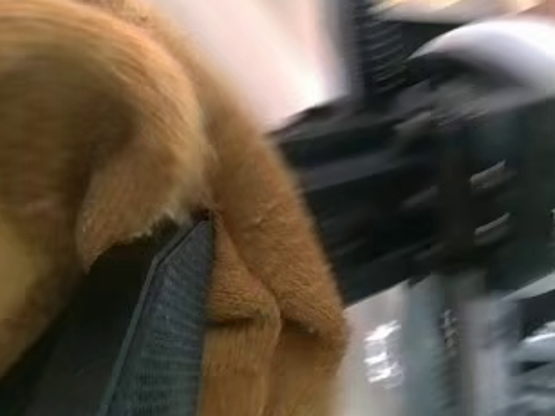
1. What's the z-distance of point (24, 297) from the camera? Tell me briefly.
I'd say 79 millimetres.
2. Checking: how far is point (56, 167) from my camera right now? Tell me briefly.
Around 82 millimetres.
3. In terms of depth, which comes first from the camera: point (545, 51) or point (132, 212)? Tell me briefly.
Point (132, 212).
4. Estimate the camera's range to point (313, 236). Tell me briefly.
Around 115 millimetres.
5. Give me the direct distance from point (132, 212) to point (53, 151). Tell me briefly.
Approximately 11 millimetres.
6. How far off is point (346, 89) from whoever took this picture? Tell me briefly.
It's roughly 151 millimetres from the lens.
7. Distance from point (24, 297) to point (313, 236)? Tell me briefly.
Roughly 49 millimetres in a straight line.
8. Can you measure point (545, 51) to point (346, 89)? Tell me briefly.
Roughly 41 millimetres.
